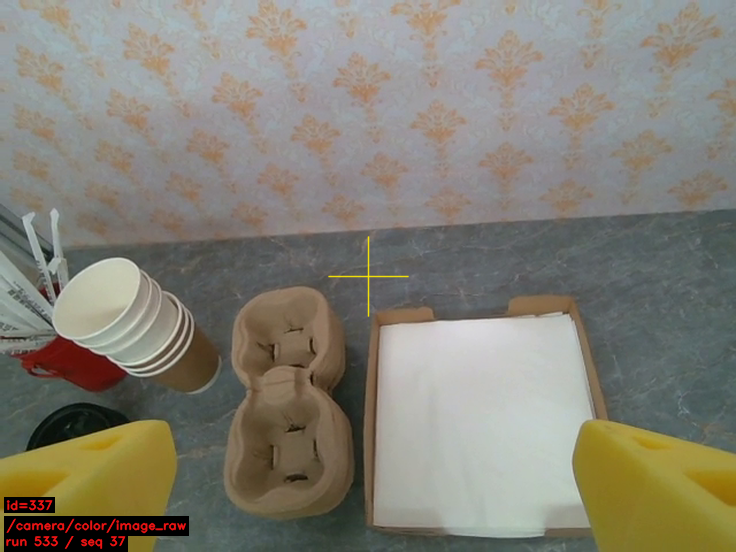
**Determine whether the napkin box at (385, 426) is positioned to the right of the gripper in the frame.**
Yes

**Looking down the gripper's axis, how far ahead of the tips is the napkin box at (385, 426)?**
Roughly 10.2 in.

